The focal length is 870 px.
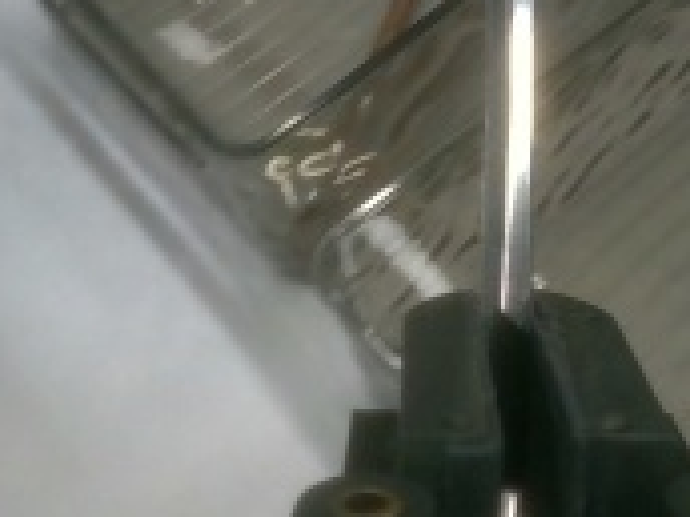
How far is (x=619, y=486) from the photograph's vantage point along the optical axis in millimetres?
66

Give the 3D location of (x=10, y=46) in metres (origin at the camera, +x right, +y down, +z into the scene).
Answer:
(-0.118, -0.075, 0.326)

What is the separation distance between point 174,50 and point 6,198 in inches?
2.98

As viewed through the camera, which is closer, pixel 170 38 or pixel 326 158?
pixel 326 158

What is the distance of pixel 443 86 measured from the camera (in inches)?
9.04

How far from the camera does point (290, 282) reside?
0.270 metres

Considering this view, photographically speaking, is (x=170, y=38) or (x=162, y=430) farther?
(x=170, y=38)

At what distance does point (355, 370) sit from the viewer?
0.833 feet

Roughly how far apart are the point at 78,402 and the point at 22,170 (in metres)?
0.087

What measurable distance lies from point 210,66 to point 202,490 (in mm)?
145

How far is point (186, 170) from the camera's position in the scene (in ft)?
0.958

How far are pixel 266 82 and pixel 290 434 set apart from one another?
122 millimetres

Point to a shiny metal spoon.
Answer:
(499,122)

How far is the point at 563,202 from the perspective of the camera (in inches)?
10.38

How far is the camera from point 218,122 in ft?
0.974

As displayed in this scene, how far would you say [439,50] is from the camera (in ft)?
0.711

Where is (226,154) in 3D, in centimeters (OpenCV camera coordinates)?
(-2.6, -2.3, 20.2)

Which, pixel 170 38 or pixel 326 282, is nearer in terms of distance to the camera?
pixel 326 282
